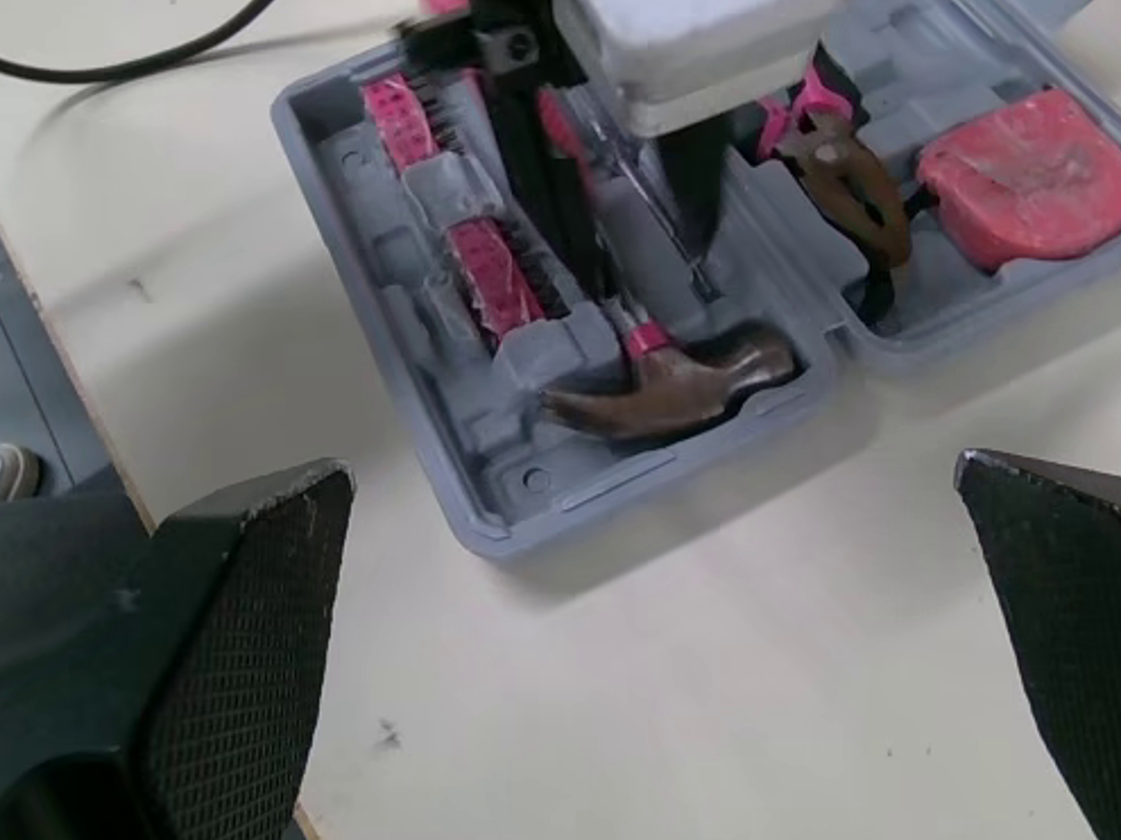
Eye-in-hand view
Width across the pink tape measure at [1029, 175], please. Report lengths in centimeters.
I'd put it at 5.9 cm.
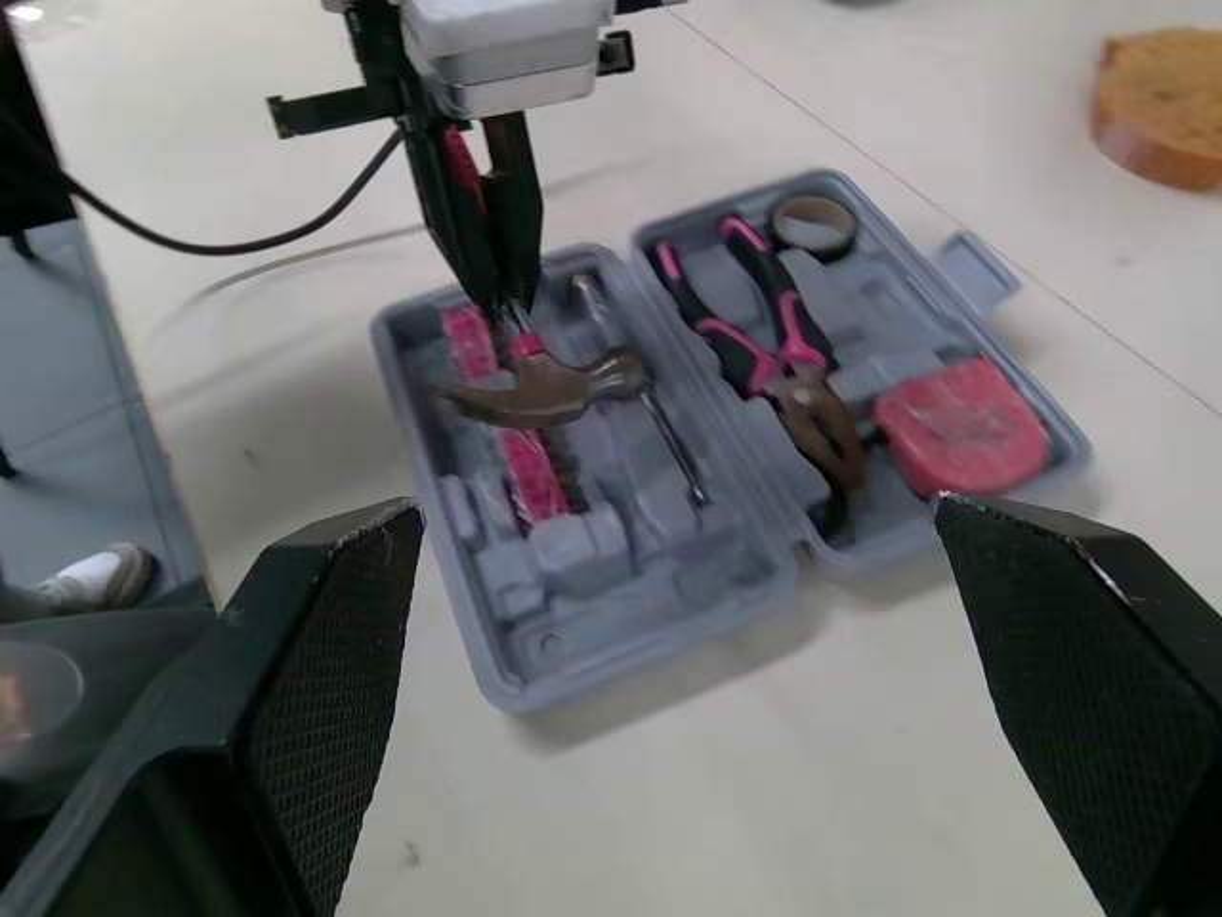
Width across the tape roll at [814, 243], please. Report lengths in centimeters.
I'd put it at 4.1 cm.
